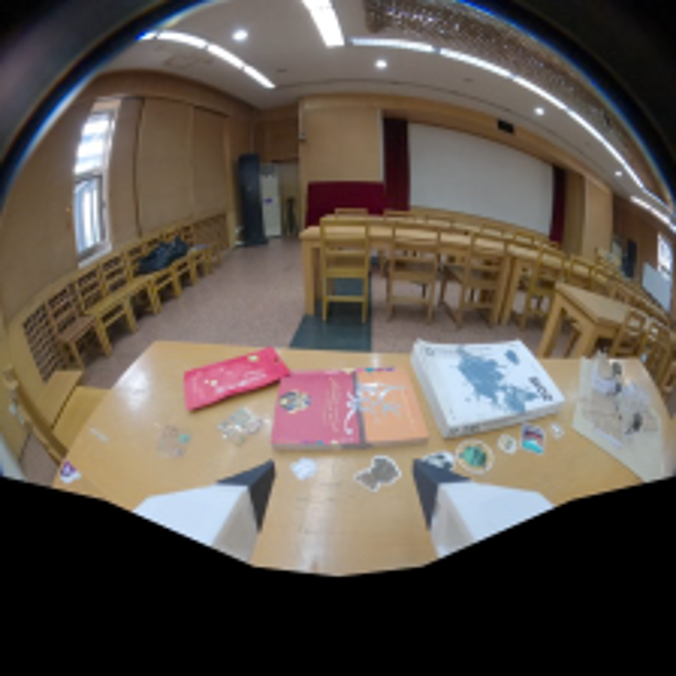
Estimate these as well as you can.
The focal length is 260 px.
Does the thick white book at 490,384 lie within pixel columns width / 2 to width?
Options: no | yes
yes
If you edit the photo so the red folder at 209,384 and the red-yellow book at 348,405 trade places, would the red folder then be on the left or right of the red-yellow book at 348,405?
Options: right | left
right
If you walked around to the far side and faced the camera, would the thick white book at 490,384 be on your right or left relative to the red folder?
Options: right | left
left
